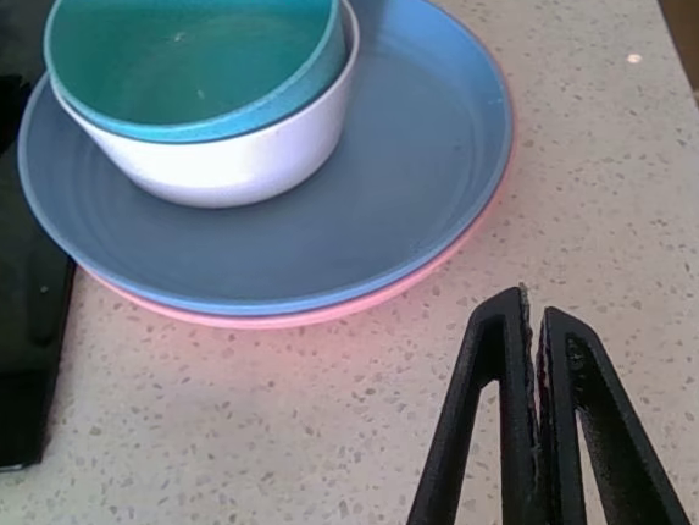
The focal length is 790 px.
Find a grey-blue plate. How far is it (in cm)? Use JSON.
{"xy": [292, 254], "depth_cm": 32.4}
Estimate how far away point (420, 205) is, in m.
0.329
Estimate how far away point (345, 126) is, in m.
0.363
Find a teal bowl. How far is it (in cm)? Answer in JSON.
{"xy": [194, 31], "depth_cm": 35.6}
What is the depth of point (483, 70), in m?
0.349
